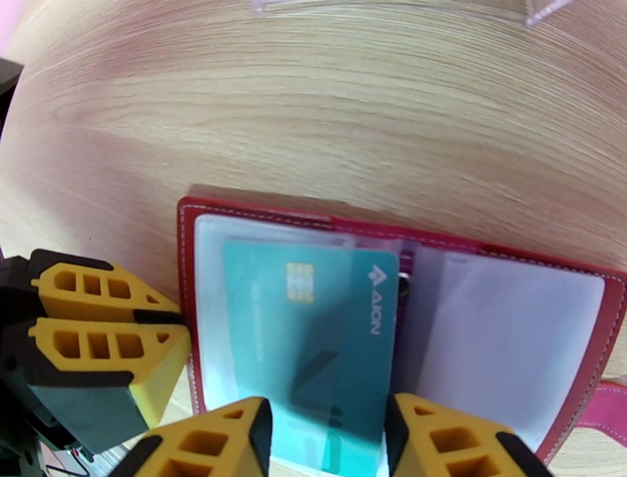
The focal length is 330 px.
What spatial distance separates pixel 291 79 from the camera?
9.4 centimetres

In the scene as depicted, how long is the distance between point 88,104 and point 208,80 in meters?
0.091

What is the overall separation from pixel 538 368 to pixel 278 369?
0.274 feet

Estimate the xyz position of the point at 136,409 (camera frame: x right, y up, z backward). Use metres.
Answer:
(-0.063, -0.054, -0.086)

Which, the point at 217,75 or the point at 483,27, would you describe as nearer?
the point at 483,27

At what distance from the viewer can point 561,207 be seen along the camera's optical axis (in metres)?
0.076

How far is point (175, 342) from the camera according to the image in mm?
104

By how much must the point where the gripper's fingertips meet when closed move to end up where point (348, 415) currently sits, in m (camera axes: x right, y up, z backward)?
(0.005, -0.005, -0.005)

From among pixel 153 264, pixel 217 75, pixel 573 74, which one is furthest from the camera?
pixel 153 264

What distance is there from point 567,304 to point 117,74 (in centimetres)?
20.3

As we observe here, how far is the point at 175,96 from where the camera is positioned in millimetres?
108

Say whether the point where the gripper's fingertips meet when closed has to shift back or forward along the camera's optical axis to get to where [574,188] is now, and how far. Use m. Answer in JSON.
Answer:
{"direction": "back", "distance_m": 0.017}

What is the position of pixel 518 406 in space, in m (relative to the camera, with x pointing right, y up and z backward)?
(0.063, -0.052, -0.083)

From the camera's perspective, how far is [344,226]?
0.094 metres

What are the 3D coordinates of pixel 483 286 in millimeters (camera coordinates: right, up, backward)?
(43, -11, -82)

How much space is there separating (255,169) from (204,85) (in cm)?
4.0

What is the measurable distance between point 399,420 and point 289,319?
0.043 m

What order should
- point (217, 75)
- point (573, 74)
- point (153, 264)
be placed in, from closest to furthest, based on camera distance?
point (573, 74) < point (217, 75) < point (153, 264)

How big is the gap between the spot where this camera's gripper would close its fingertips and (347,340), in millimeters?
23

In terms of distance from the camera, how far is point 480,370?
85 millimetres

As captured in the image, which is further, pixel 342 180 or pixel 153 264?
pixel 153 264

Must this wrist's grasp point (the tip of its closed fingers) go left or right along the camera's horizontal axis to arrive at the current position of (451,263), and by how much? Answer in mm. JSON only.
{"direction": "right", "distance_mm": 32}

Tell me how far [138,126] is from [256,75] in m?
0.061

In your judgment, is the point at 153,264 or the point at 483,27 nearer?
the point at 483,27

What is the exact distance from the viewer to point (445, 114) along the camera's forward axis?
0.269 feet

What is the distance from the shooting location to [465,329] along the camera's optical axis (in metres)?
0.085

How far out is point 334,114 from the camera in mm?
92
